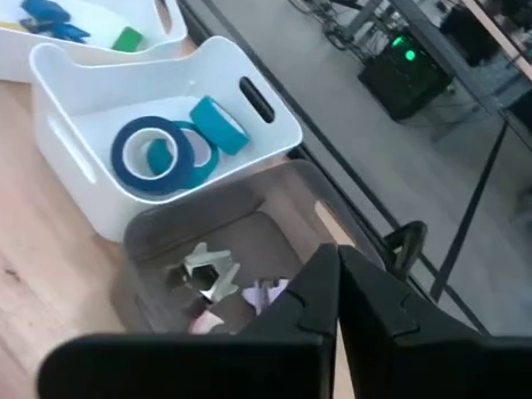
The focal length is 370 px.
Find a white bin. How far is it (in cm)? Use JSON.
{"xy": [90, 98], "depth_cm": 31.1}
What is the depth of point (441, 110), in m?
3.231
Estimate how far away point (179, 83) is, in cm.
38.0
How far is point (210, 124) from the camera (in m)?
0.355
